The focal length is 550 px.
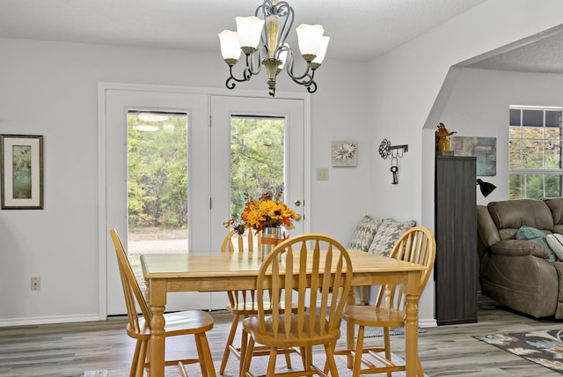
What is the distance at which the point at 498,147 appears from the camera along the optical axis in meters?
5.84

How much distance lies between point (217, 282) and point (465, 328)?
2.71 meters

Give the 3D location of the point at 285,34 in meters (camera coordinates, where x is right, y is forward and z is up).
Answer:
(0.02, 3.07, 0.86)

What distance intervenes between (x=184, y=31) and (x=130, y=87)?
0.78 metres

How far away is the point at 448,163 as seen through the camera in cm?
458

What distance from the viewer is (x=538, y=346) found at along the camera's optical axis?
3943 mm

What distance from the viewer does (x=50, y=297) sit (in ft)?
15.3

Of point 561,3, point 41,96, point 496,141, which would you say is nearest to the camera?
point 561,3

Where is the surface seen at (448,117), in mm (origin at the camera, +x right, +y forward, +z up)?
(1708, 5645, 725)

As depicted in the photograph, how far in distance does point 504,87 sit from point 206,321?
4.41 metres

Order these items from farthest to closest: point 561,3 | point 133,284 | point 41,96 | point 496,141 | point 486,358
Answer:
point 496,141
point 41,96
point 486,358
point 561,3
point 133,284

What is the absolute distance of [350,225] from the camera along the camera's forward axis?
5418 mm

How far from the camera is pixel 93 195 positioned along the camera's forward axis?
4.77 meters

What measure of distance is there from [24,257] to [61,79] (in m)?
1.53

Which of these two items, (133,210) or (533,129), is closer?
(133,210)

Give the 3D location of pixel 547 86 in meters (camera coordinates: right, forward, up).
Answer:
(2.90, 6.00, 1.11)

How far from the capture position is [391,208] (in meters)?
5.00

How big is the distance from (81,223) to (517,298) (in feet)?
12.7

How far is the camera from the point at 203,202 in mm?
4977

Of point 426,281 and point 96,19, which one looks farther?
point 96,19

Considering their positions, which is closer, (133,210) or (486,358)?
(486,358)

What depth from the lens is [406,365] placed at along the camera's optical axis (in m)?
2.88

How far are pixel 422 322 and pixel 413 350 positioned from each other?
5.78ft
